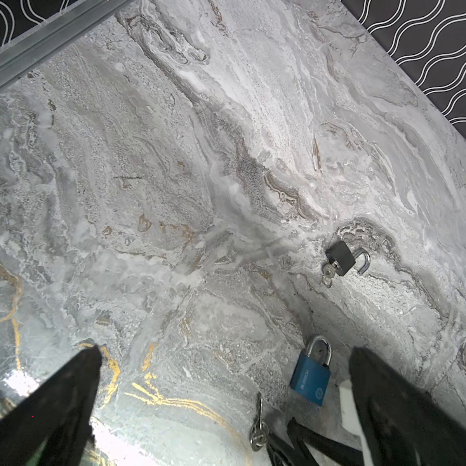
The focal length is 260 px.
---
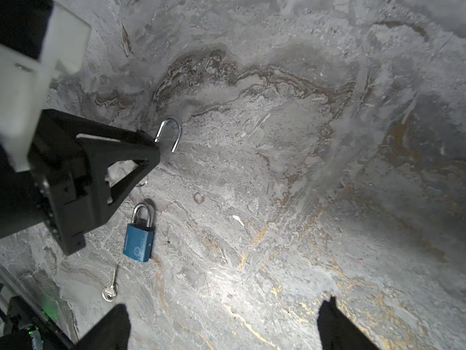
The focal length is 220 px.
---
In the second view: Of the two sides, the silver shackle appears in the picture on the left.
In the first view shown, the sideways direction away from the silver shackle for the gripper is left.
